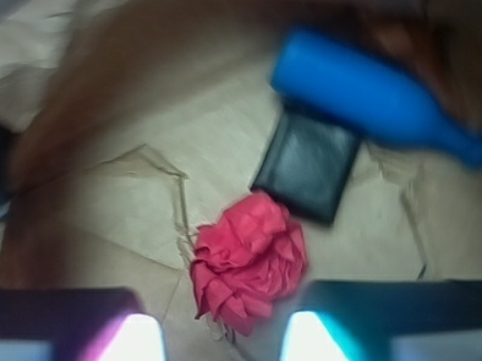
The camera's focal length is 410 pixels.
Do you know how wide the flat black pouch at x=308, y=163 is?
a. 39 mm
b. 62 mm
a.
How far off is the blue bottle at x=377, y=105 from whoever took this picture?
a. 350 mm
b. 694 mm
c. 176 mm
c.
For the log: distance between the blue bottle at x=377, y=105 and the brown paper bag at x=82, y=105?
a. 144 mm
b. 278 mm
a.
Given the brown paper bag at x=82, y=105 and the red paper at x=248, y=262, return the one closer to the camera.
a. the red paper
b. the brown paper bag
a.
